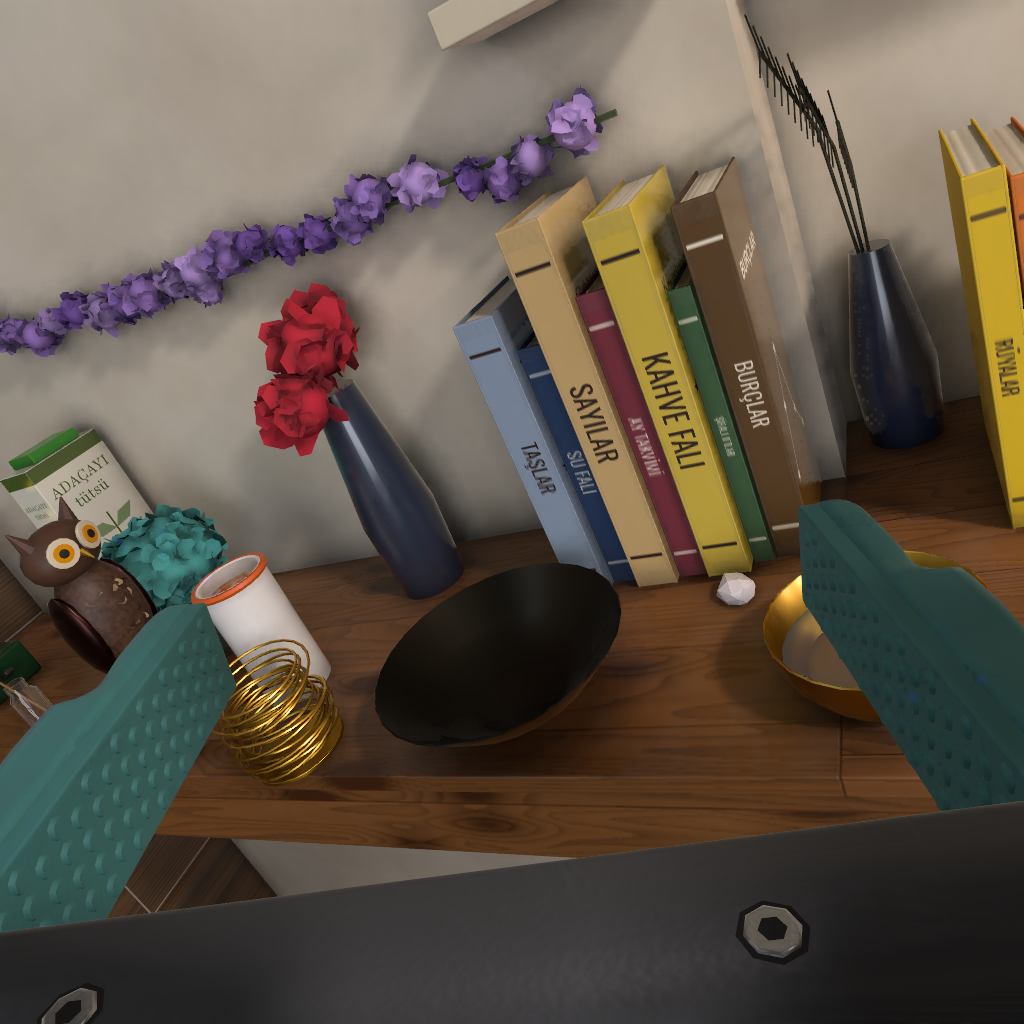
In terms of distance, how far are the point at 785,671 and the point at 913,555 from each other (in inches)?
5.54

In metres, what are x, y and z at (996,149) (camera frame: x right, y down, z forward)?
(0.364, -0.272, 0.600)

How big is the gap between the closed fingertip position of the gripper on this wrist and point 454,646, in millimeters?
629

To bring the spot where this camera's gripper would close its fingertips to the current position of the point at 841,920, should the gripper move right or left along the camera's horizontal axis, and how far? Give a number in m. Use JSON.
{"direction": "right", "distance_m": 0.024}

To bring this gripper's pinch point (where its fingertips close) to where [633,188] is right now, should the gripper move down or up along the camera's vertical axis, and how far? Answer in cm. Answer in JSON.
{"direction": "up", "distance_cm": 29.1}

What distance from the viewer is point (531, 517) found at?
97.5 centimetres

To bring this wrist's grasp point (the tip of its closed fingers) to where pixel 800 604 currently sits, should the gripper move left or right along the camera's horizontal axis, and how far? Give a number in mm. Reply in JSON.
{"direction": "right", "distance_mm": 227}

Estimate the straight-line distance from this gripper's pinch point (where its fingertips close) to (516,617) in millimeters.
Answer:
627

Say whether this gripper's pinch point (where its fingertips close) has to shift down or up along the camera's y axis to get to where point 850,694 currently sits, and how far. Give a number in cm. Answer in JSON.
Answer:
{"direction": "down", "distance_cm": 10.0}

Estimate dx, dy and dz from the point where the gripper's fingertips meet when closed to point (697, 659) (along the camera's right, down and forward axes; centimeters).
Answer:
(15.6, 10.6, 51.4)

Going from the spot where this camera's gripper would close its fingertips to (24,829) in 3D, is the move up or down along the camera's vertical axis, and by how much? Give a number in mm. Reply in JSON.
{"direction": "down", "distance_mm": 23}

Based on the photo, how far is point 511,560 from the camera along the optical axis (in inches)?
36.90

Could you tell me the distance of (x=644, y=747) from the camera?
1.990ft

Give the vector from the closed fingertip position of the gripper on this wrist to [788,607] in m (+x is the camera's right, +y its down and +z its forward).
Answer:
(0.216, 0.057, 0.467)

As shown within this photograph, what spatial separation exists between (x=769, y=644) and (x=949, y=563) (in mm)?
141

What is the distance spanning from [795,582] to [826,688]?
0.118 meters

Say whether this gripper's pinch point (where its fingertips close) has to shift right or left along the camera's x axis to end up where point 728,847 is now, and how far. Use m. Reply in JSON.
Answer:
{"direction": "right", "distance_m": 0.018}

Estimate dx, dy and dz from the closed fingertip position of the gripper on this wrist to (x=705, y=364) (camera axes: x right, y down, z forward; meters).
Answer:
(0.160, -0.137, 0.502)

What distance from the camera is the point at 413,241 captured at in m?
0.825

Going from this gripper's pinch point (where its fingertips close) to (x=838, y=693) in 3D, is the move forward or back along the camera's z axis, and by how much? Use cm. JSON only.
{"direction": "forward", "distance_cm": 36.6}
